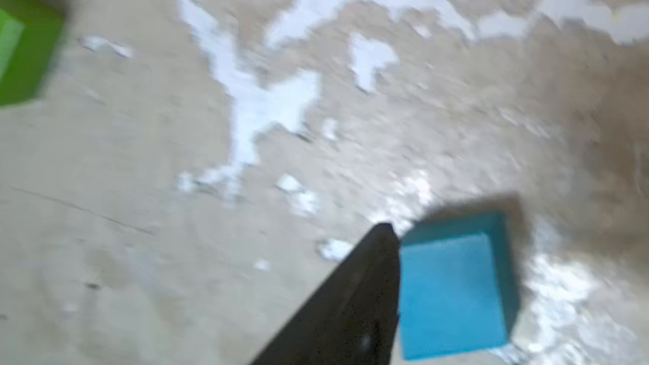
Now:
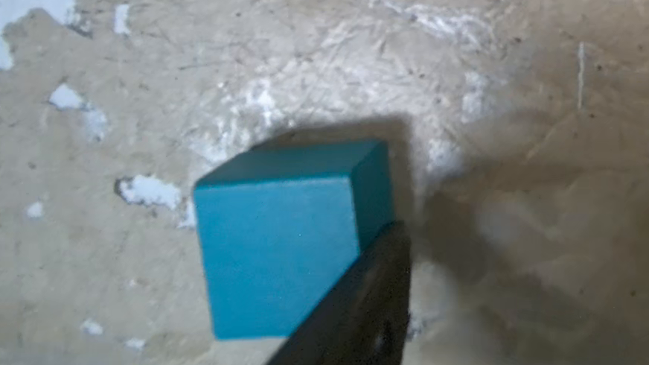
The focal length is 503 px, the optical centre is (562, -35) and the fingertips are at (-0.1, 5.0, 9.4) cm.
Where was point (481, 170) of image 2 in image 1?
[570, 236]
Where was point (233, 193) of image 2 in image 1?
[414, 249]
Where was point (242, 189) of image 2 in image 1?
[415, 247]
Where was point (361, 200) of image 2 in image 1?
[496, 252]
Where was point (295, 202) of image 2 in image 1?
[453, 255]
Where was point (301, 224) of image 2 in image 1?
[458, 271]
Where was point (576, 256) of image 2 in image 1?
[639, 303]
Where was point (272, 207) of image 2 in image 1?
[437, 259]
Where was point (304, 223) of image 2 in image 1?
[459, 270]
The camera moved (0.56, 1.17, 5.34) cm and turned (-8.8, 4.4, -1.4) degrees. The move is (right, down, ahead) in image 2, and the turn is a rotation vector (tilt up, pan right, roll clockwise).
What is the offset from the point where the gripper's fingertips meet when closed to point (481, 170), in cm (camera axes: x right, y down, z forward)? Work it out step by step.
In image 1: (570, 236)
Lens distortion: small
Without the rotation = (570, 236) rotated by (8.8, -4.4, 1.4) degrees = (527, 143)
Disparity in x = 527 - 481 = 46 px
Pixels from centre = 527 - 562 = -35 px
Depth = (focal length * move right - pixels from centre * move ahead) / disparity = (503 * 0.56 - (-35) * 5.34) / 46 = (281.68 - (-186.9)) / 46 = 468.58 / 46 = 10.2 cm
Right of the camera ≈ -1.6 cm
Down from the camera ≈ 3.9 cm
From the fingertips = (right, down, depth) - fingertips = (-1.6, 3.9, 10.2) - (-0.1, 5.0, 9.4) = (-1.5, -1.1, 0.8) cm
Would the fingertips close on that exact spot? maybe
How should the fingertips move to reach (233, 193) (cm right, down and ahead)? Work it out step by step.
In image 1: (414, 249)
Lens distortion: small
Without the rotation = (414, 249) rotated by (8.8, -4.4, 1.4) degrees = (377, 156)
Disparity in x = 377 - 233 = 144 px
Pixels from centre = 377 - 562 = -185 px
Depth = (focal length * move right - pixels from centre * move ahead) / disparity = (503 * 0.56 - (-185) * 5.34) / 144 = (281.68 - (-987.9)) / 144 = 1269.58 / 144 = 8.8 cm
Right of the camera ≈ -5.8 cm
Down from the camera ≈ 3.7 cm
From the fingertips = (right, down, depth) - fingertips = (-5.8, 3.7, 8.8) - (-0.1, 5.0, 9.4) = (-5.7, -1.3, -0.6) cm
Would the fingertips close on that exact spot? no
